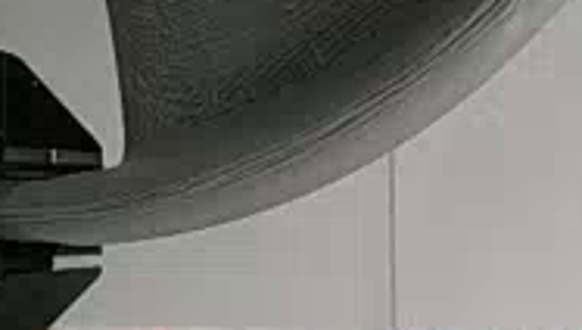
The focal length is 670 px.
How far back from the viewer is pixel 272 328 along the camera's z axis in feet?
1.38

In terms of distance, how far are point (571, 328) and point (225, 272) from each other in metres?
0.21

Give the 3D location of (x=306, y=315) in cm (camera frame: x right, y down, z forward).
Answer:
(1.0, 9.4, 41.5)

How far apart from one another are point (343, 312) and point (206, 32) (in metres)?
0.29

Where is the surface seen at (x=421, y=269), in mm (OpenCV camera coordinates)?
(79, 63, 397)

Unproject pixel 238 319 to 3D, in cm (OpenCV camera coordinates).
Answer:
(-3.2, 9.7, 42.4)

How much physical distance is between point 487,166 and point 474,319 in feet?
0.30

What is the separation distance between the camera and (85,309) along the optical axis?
448mm

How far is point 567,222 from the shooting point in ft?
1.24

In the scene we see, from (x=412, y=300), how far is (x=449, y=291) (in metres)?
0.02

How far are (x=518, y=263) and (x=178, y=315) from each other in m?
0.21

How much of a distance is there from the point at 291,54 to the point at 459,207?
0.28 metres

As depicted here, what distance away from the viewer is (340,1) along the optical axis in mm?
140

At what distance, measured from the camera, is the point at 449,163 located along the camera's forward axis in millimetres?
393

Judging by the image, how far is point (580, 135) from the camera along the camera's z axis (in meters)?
0.38

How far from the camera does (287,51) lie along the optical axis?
0.14 m

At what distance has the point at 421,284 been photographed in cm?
39.7

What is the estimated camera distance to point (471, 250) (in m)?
0.39
